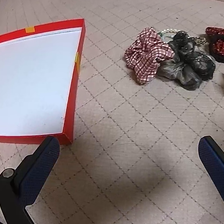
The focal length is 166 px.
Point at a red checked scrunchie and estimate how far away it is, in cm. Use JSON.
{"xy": [147, 57], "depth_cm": 21.0}
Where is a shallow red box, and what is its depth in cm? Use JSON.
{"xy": [74, 76], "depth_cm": 22.5}
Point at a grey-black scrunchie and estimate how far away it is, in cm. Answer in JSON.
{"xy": [190, 65], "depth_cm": 22.6}
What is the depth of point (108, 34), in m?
0.33
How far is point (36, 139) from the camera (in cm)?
16.3
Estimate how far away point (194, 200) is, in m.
0.14
